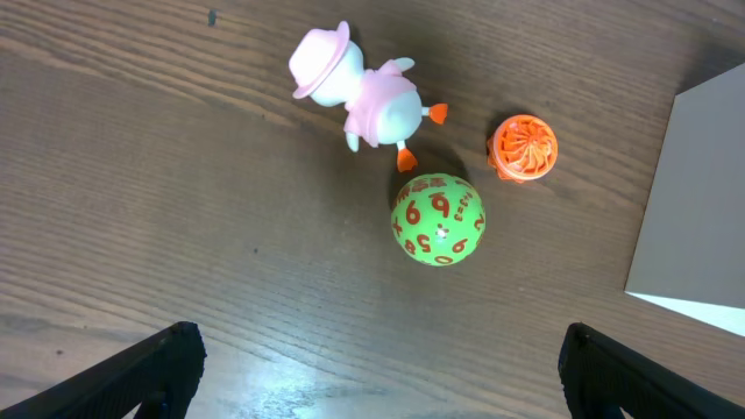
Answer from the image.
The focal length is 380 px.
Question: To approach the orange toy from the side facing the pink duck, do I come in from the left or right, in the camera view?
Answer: left

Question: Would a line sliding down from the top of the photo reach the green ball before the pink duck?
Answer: no

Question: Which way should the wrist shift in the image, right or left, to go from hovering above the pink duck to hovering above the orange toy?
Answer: right

